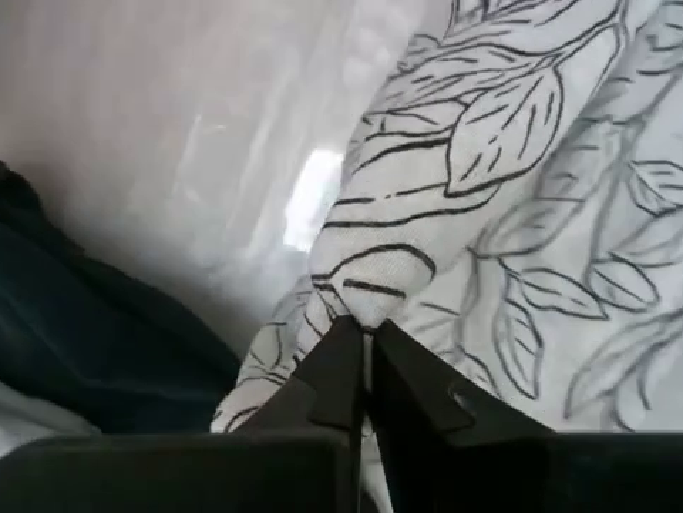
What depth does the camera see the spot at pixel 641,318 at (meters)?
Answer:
Approximately 0.212 meters.
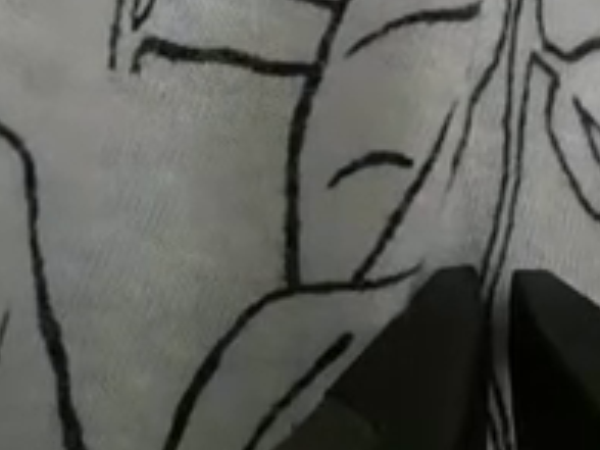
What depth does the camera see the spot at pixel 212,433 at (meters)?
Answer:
Approximately 0.100 meters.
